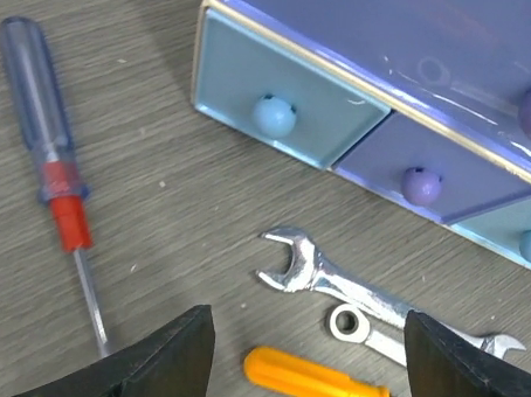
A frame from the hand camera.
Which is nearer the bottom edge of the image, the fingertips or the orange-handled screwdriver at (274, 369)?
the orange-handled screwdriver at (274, 369)
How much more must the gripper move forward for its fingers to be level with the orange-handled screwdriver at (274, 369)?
approximately 1.6 centimetres
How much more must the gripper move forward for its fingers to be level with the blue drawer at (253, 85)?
approximately 9.8 centimetres
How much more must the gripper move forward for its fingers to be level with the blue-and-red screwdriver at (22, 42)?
approximately 11.4 centimetres
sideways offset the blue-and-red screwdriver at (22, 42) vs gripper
left 12.3 centimetres
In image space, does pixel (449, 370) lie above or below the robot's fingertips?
below
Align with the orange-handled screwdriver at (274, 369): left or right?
left
